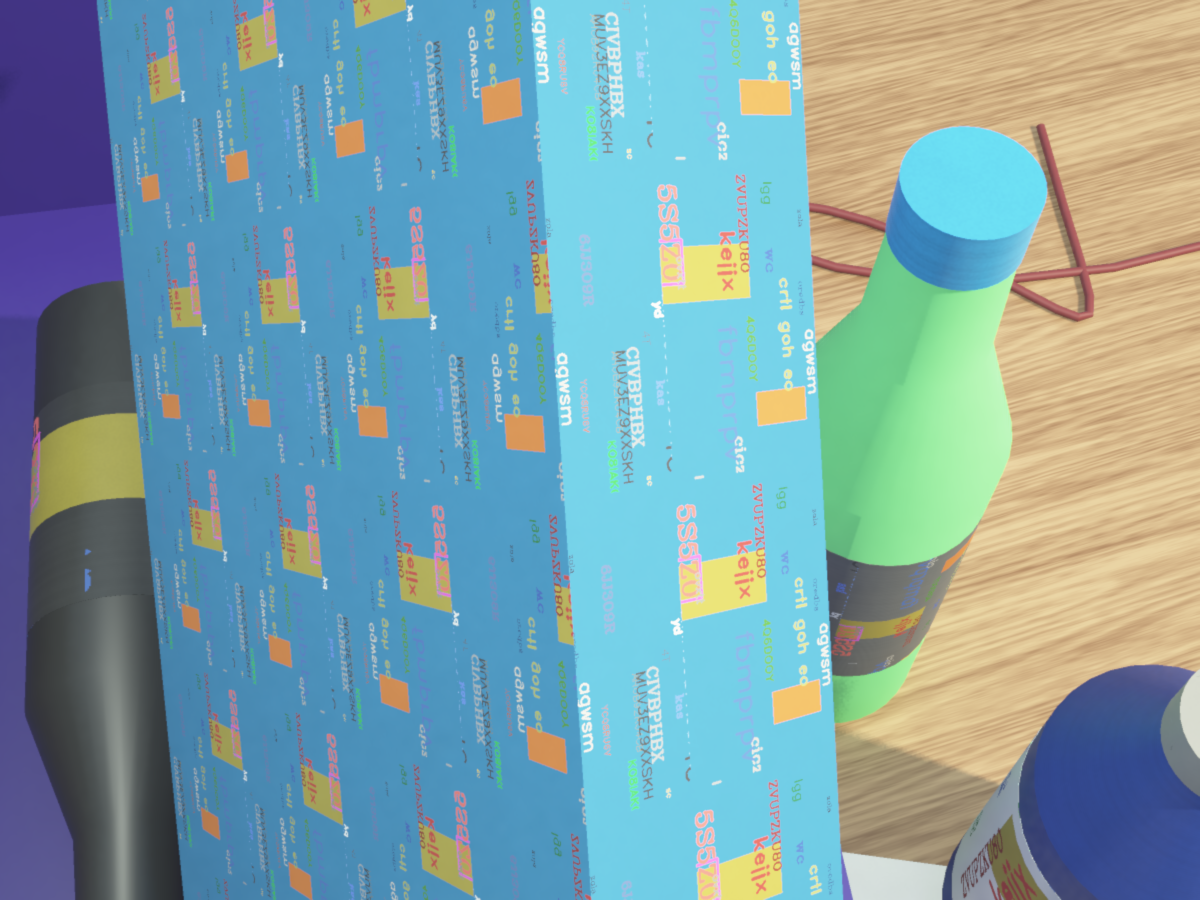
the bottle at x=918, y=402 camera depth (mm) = 358
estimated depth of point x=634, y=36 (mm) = 252
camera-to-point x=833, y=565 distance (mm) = 409
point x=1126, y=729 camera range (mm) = 359
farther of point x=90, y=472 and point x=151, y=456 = point x=90, y=472
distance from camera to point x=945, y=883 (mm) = 470
